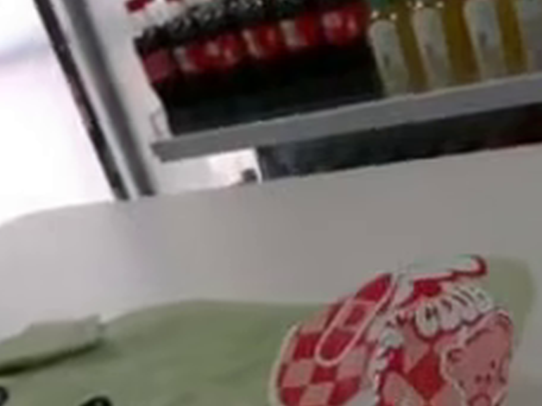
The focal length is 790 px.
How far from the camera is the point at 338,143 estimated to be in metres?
1.48

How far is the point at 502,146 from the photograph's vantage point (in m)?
1.25

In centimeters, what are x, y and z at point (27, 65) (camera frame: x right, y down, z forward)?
(-68.9, -38.7, 245.9)

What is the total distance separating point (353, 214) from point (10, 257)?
33.4 cm

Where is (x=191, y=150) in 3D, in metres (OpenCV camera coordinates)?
(-0.132, -0.086, 1.417)

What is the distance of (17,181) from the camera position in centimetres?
268.3

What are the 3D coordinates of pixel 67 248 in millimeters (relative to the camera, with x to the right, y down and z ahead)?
(-167, 40, 691)

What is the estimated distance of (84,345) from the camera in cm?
39.8

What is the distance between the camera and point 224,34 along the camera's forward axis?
4.243 feet

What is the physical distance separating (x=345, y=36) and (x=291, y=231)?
0.69 meters

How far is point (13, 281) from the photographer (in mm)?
657

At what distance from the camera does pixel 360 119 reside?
1.19 meters

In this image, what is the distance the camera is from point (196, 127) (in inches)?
55.07

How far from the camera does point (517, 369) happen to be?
30.9 centimetres

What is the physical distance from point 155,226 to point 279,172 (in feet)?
3.22

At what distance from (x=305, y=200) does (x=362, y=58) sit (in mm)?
644
